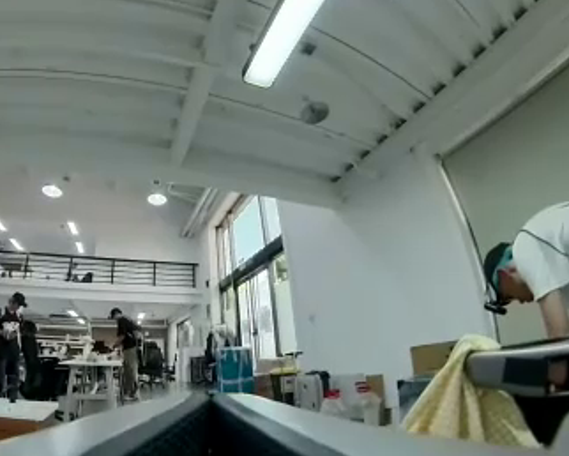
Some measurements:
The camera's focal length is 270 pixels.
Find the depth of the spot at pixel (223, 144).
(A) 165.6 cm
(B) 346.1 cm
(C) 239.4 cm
C

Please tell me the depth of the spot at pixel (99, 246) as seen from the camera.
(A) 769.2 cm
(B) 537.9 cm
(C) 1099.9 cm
B

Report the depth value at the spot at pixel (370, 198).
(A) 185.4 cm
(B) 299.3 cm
B

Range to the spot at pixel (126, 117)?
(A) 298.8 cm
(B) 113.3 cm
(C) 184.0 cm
C

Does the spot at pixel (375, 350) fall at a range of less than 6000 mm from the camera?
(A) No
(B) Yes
B

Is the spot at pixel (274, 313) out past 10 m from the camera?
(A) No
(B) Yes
A

